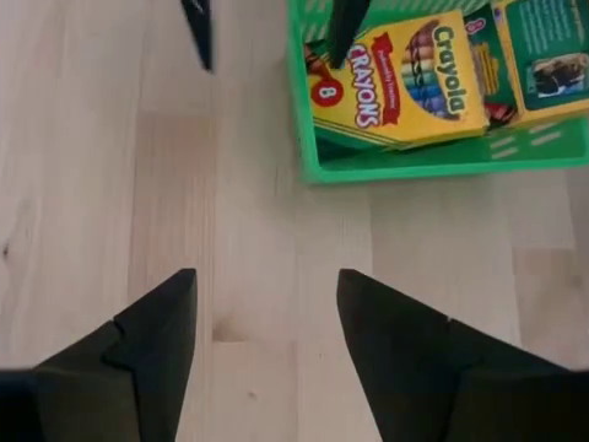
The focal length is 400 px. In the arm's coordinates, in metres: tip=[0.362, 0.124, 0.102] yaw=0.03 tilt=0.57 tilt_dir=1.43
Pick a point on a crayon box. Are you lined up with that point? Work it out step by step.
Crayon box: pixel (396, 76)
Going straight down, the gripper lands at: (233, 293)
Gap right in the image: about 0.089 m
Gap up in the image: about 0.118 m
Image right, in the arm's axes = (cos(yaw), sin(yaw)) = (cos(0.03), sin(0.03)) = (1.000, 0.030)
Image up, in the arm's axes = (-sin(yaw), cos(yaw)) = (-0.030, 1.000)
Move = gap right * image right + gap up * image up = 0.089 * (1.000, 0.030) + 0.118 * (-0.030, 1.000) = (0.085, 0.121) m
New position = tip + move = (0.362, 0.124) + (0.085, 0.121) = (0.447, 0.245) m
Distance to move = sqrt(0.085^2 + 0.121^2) = 0.148 m
Lined up (within 0.02 m)? 0.148 >= 0.02, so no
